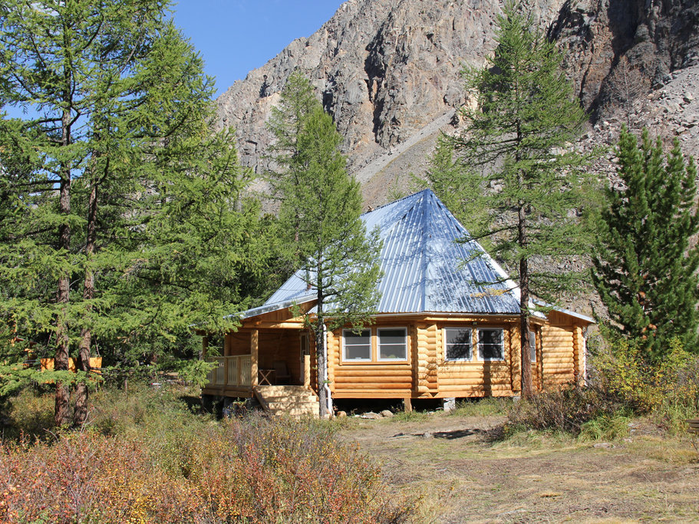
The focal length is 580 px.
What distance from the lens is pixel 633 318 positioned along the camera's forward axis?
49.7 feet

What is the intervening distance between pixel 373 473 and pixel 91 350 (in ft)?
28.1

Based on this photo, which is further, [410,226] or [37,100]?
[410,226]

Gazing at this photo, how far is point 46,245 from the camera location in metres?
10.1

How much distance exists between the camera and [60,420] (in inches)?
430

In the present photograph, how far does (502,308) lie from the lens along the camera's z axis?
17558 mm

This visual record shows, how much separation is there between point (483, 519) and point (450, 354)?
11223 millimetres

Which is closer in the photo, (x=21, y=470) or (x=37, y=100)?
(x=21, y=470)

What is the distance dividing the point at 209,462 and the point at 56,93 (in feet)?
25.5

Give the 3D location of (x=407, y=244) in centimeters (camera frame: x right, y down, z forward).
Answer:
(196, -60, 1973)

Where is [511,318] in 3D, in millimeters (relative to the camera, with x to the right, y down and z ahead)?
(4904, 1721, 17539)

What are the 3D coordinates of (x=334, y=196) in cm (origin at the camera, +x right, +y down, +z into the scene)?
(-40, -174, 1538)

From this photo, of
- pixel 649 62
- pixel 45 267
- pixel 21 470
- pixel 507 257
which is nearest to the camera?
pixel 21 470

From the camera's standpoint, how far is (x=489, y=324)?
17547 mm

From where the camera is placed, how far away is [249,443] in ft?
23.2

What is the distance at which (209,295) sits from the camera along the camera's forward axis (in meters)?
10.6

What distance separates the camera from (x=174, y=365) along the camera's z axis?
1051 cm

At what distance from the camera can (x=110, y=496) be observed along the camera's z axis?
206 inches

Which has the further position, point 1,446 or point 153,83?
point 153,83

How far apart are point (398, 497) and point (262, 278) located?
1828 centimetres

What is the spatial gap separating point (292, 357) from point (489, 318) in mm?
7305

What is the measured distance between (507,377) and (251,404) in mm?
7706

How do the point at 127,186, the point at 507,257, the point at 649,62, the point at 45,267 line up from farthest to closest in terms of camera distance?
the point at 649,62
the point at 507,257
the point at 127,186
the point at 45,267
